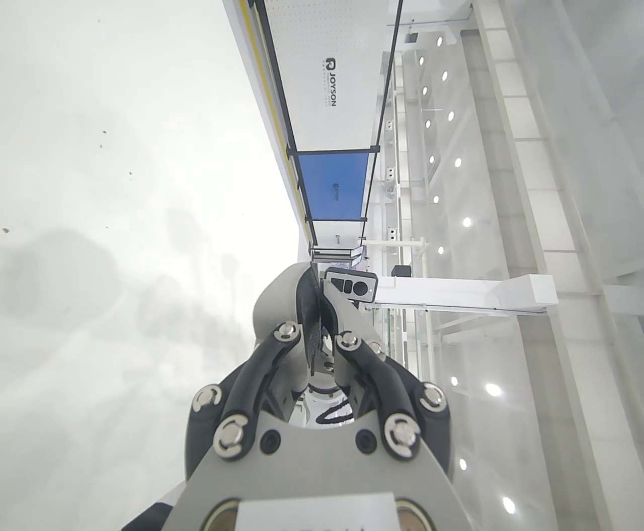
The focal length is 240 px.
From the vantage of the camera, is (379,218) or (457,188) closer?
(457,188)

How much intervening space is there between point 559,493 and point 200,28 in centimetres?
394.4

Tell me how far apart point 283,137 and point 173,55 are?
251.7cm

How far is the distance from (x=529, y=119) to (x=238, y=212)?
4.422m

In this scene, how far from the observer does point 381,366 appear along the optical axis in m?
0.084

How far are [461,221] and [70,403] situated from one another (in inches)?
196.31

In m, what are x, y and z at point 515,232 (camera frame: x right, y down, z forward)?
(2.753, -0.661, 3.119)

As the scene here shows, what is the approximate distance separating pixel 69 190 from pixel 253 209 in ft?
1.054

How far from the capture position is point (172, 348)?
0.833 feet

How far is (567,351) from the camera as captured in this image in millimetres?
2077

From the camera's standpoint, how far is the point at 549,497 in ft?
6.863

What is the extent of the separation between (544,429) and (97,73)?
3852 mm

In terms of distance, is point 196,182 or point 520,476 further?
point 520,476

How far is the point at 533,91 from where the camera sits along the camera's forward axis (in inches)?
115.69

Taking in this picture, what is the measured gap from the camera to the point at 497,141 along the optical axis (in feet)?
11.442

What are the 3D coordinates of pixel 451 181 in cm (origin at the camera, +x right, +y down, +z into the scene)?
(270.9, -198.1, 454.7)

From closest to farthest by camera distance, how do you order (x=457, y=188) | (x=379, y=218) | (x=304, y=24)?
(x=304, y=24), (x=457, y=188), (x=379, y=218)

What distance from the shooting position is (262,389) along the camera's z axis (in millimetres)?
80

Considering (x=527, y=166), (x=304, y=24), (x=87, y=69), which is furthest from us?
(x=527, y=166)

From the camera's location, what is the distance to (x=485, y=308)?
106.17 inches

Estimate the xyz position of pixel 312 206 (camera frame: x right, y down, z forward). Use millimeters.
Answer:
(-51, -1052, 3291)

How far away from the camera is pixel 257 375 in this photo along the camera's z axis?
82mm
